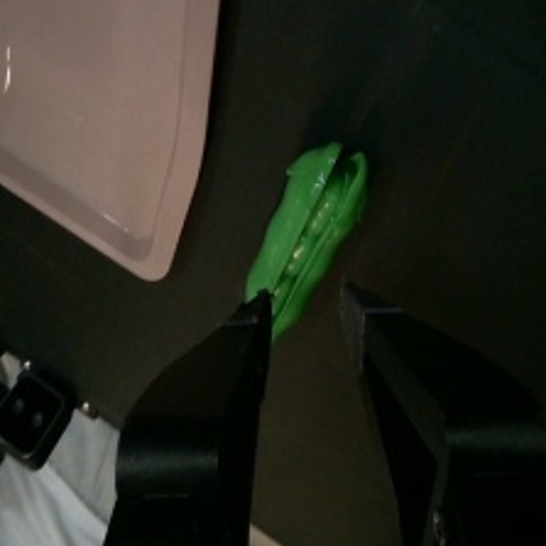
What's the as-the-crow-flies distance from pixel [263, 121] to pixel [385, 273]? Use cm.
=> Around 8.4 cm.
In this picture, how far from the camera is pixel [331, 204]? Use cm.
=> 16.5 cm.
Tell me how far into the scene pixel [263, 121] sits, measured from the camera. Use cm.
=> 18.6 cm, roughly.
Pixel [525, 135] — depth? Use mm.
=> It's roughly 148 mm from the lens.
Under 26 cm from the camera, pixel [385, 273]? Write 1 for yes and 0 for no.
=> 1
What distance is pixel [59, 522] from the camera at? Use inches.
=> The camera is 17.1 in from pixel [59, 522].
